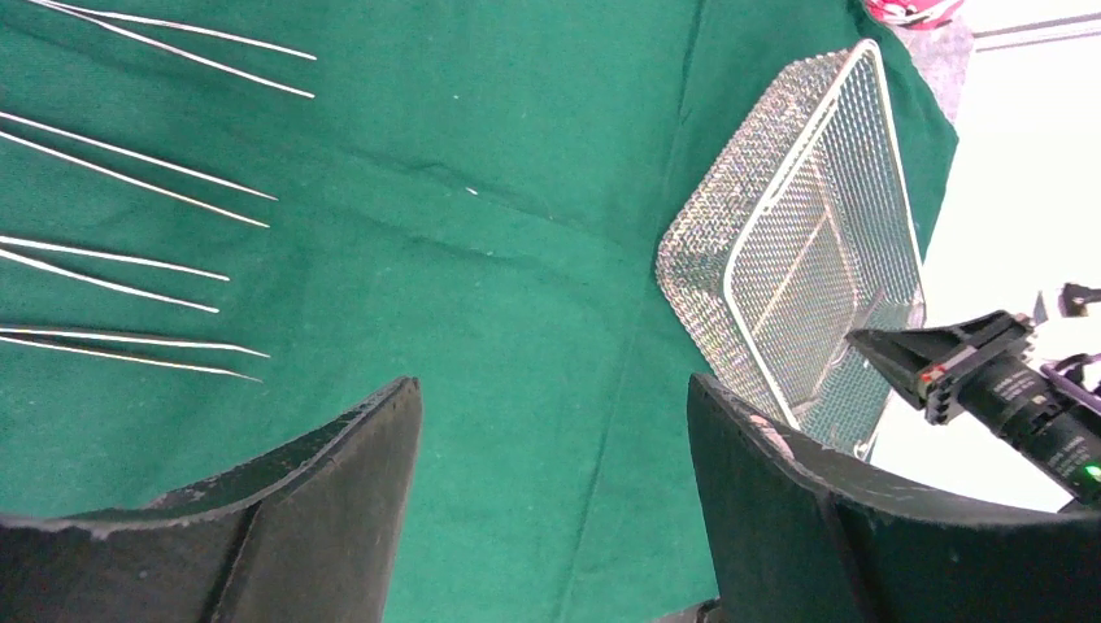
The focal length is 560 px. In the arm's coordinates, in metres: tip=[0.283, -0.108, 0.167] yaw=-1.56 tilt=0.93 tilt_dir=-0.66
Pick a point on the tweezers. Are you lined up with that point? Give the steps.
Tweezers: pixel (29, 336)
Spot straight below the gripper: (347, 304)
Error right in the image ≈ -0.111 m
Error up in the image ≈ 0.002 m
Image right, in the arm's axes = (cos(yaw), sin(yaw)) = (cos(-1.56), sin(-1.56)) = (0.011, -1.000)
Image up, in the arm's axes = (-sin(yaw), cos(yaw)) = (1.000, 0.011)
Move = error right × image right + error up × image up = -0.111 × (0.011, -1.000) + 0.002 × (1.000, 0.011) = (0.001, 0.111) m
Target = tip + move = (0.283, -0.108) + (0.001, 0.111) = (0.284, 0.003) m
Distance to move = √(0.001² + 0.111²) = 0.111 m
Lined up (within 0.02 m)? 0.111 ≥ 0.02, so no
